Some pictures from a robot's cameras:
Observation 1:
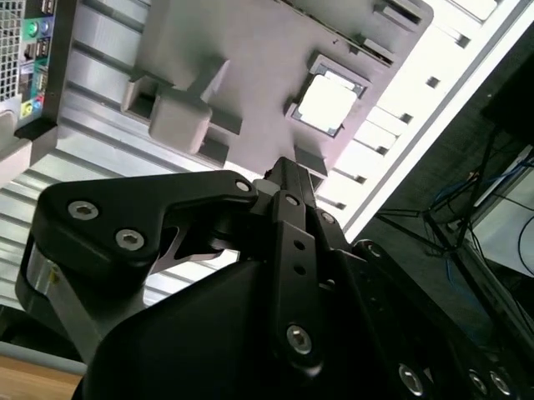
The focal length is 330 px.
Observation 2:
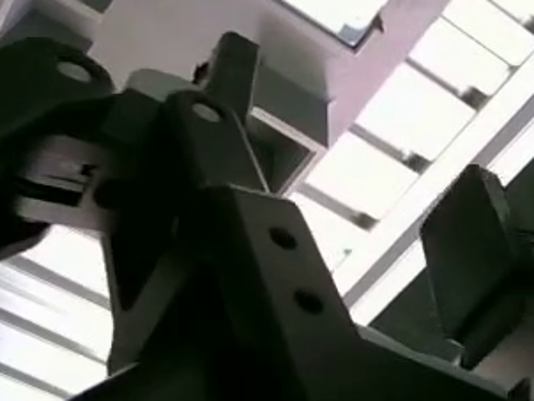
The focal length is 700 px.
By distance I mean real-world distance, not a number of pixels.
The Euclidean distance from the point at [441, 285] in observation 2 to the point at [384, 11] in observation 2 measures 15.5 cm.
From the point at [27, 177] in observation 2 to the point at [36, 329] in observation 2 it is 30.5 cm.
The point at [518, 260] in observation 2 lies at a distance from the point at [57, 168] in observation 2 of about 8.3 cm.
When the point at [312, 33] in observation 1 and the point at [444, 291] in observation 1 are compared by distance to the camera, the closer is the point at [312, 33] in observation 1.
